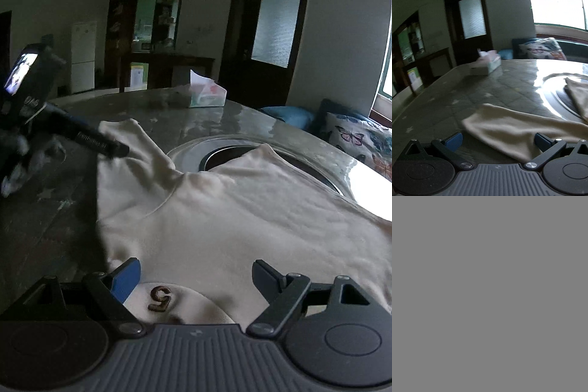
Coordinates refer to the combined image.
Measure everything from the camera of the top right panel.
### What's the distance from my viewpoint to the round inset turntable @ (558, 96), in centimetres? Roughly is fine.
About 24 centimetres

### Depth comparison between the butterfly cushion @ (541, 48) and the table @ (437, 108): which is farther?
The butterfly cushion

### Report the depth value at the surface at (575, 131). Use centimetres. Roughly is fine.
About 13 centimetres

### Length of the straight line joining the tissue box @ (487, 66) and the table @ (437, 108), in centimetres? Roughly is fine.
About 22 centimetres

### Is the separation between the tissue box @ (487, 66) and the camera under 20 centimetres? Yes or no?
No

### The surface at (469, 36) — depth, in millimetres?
About 2243 millimetres

